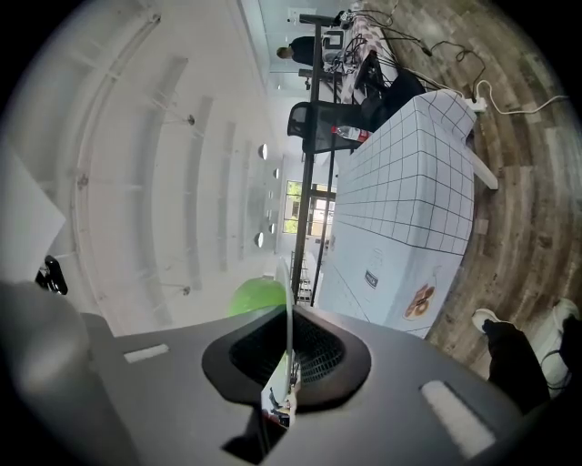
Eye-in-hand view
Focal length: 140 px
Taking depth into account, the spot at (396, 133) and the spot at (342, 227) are 22.9 inches apart.
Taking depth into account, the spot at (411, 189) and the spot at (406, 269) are 8.5 inches apart.
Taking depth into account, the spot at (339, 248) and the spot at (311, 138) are 31.7 inches apart.
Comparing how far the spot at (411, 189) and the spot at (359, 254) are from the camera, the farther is the spot at (359, 254).
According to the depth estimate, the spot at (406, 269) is 11.7 inches from the camera.
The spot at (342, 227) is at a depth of 32.9 inches.
